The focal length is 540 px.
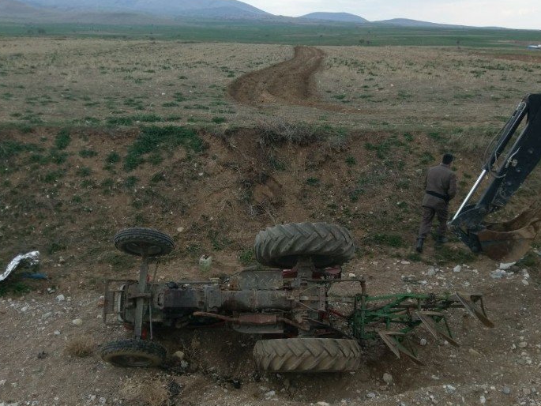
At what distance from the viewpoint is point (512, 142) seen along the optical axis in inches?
525

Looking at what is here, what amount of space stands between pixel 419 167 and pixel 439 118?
170 inches

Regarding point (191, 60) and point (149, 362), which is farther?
point (191, 60)

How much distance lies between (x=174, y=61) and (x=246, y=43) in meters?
27.8

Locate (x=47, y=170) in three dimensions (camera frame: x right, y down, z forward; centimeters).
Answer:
(-486, -70, 1200)

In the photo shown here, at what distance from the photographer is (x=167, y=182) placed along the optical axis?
11904 millimetres

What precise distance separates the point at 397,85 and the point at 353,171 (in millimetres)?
13652

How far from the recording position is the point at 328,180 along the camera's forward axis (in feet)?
40.3

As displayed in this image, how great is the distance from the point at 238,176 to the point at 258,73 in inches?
697

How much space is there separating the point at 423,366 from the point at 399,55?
39487mm

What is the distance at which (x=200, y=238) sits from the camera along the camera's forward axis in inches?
423

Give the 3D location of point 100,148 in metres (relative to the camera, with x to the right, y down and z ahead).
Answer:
(-3.91, -1.24, 12.69)

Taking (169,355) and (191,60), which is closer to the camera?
(169,355)

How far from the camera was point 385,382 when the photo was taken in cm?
667

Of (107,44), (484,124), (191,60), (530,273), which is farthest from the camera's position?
(107,44)

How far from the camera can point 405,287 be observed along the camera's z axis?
913cm

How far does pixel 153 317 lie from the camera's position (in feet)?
22.3

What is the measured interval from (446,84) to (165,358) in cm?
2236

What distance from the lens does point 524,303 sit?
8.53 metres

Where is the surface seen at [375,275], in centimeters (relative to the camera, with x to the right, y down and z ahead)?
(188, 130, 959)

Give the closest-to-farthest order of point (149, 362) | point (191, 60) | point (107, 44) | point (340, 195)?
1. point (149, 362)
2. point (340, 195)
3. point (191, 60)
4. point (107, 44)

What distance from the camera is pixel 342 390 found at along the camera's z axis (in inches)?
255
